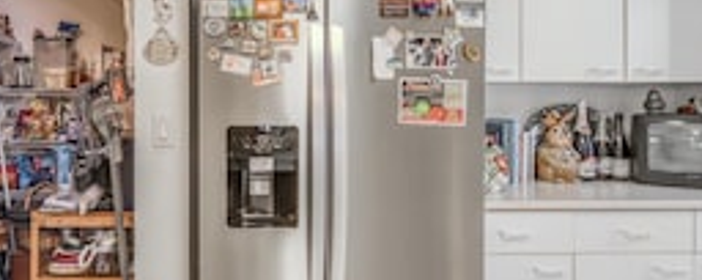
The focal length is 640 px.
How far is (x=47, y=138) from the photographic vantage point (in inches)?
131

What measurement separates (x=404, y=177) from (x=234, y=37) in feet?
2.23

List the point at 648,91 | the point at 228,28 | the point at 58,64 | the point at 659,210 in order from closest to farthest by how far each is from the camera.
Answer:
the point at 228,28 < the point at 659,210 < the point at 648,91 < the point at 58,64

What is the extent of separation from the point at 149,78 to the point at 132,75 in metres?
0.06

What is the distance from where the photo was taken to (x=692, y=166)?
2.89m

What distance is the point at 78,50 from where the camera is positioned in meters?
3.98

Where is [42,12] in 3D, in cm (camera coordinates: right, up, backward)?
(-200, 82, -384)

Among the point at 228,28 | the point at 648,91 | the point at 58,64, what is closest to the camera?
the point at 228,28

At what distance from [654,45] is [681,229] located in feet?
2.54

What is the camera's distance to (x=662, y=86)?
3136mm

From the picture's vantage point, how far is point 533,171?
3004 mm

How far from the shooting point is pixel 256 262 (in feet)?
6.58

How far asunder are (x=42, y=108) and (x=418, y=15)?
2.43m

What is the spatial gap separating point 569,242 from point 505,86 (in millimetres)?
852

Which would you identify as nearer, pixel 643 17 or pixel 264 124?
pixel 264 124

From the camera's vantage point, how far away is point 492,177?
2686mm

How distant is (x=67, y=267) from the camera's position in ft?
7.86

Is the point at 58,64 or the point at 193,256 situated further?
the point at 58,64

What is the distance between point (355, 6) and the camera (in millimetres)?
1981

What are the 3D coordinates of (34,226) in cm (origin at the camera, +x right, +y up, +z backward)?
(-124, -33, -237)

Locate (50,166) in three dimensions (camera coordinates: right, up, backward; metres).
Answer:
(-1.70, -0.15, -3.42)

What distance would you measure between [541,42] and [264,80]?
1357mm

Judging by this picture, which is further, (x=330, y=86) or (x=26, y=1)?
(x=26, y=1)
